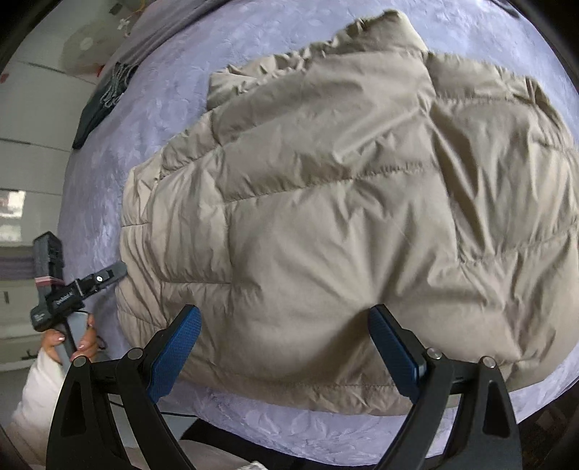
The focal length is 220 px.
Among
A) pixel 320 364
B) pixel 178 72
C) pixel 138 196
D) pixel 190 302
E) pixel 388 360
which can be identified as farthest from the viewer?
pixel 178 72

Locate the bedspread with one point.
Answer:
[152, 119]

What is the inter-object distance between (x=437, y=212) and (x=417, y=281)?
3.6 centimetres

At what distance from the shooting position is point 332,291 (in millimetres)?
108

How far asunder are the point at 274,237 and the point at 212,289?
2.38 inches

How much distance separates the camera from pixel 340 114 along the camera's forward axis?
109mm

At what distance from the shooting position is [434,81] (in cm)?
9.7

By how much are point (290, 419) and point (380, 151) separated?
0.211 meters

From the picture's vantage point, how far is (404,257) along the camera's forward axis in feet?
0.320

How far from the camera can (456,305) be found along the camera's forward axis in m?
0.086

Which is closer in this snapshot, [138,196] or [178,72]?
[138,196]

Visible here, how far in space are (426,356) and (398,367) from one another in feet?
0.040

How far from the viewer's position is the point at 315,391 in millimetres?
116

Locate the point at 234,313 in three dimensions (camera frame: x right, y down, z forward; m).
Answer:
(-0.032, 0.042, 0.131)

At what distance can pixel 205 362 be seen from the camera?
5.82 inches

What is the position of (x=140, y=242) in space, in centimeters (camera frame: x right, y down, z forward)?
(-15.7, -0.2, 20.4)

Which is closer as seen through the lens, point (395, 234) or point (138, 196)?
point (395, 234)

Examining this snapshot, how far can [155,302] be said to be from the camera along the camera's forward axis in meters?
0.189
